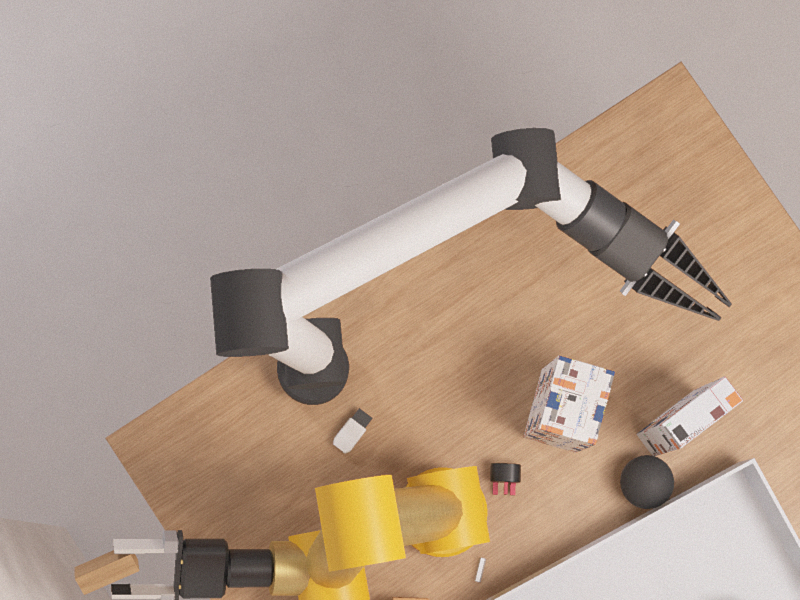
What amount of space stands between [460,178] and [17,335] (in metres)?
1.477

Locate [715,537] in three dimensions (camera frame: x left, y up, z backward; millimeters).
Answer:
(-396, -298, -2307)

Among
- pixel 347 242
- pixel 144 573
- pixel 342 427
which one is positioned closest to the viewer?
pixel 347 242

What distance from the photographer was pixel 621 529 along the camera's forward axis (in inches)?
88.45

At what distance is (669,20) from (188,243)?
951 millimetres

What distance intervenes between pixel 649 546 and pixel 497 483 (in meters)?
0.206

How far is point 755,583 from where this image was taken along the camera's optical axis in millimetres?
2301

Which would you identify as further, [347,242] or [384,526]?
[384,526]

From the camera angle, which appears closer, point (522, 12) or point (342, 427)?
point (342, 427)

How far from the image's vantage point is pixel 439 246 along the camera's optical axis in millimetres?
2344

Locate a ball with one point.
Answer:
(647,482)

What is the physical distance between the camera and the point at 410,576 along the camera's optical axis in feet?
7.492

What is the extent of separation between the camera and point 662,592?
7.526ft

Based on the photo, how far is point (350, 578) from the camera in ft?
6.982

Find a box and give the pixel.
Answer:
[689, 417]

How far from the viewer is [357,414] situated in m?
2.295

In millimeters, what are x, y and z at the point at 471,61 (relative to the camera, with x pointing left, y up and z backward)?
(-128, 426, -3284)

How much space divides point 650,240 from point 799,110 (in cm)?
140.1

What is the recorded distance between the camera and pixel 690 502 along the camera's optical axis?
2.311m
